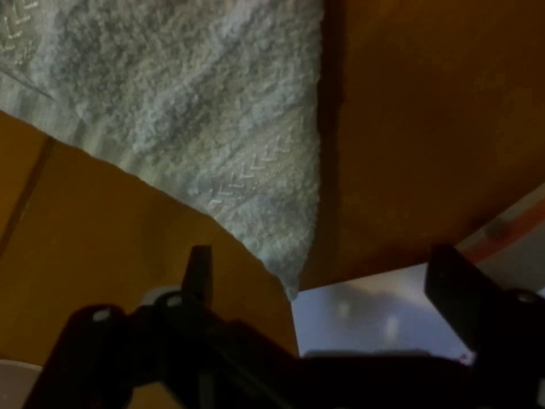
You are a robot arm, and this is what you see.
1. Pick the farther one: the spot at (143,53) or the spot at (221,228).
The spot at (221,228)
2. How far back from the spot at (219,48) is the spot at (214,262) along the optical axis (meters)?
0.059 meters
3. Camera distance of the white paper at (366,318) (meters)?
0.200 meters
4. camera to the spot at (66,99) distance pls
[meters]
0.153 meters
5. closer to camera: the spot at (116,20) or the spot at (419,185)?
The spot at (116,20)
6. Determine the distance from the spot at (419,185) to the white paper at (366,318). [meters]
0.067 meters
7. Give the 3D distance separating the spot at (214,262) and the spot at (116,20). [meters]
0.115 meters
